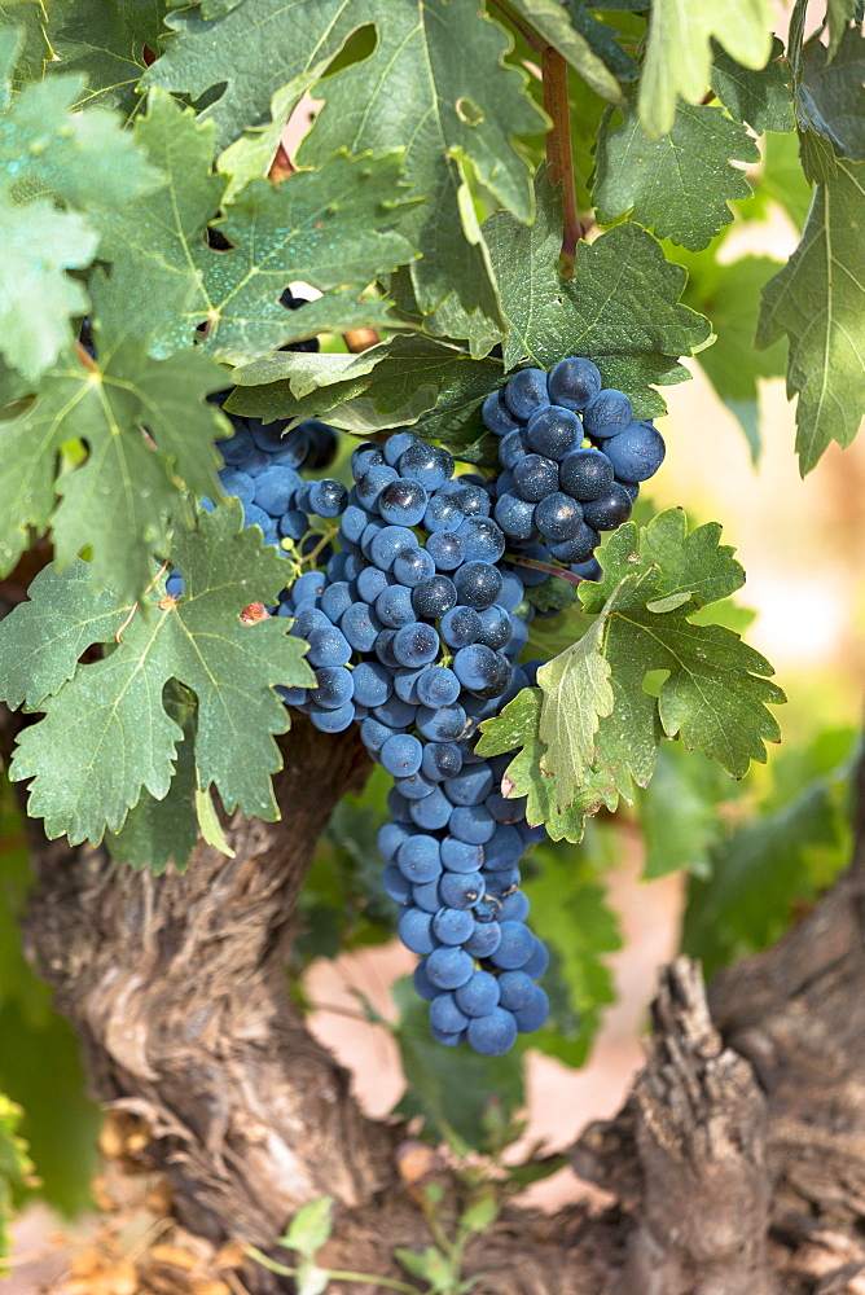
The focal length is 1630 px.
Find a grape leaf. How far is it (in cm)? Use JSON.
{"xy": [259, 253], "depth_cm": 46.5}
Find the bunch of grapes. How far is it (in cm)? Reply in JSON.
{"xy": [443, 649], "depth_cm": 50.6}
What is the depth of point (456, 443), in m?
0.528
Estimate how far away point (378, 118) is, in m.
0.461
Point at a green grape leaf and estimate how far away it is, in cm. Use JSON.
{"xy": [613, 670], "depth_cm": 50.9}
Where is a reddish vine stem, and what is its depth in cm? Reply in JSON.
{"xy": [562, 152], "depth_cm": 51.2}
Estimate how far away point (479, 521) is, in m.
0.499
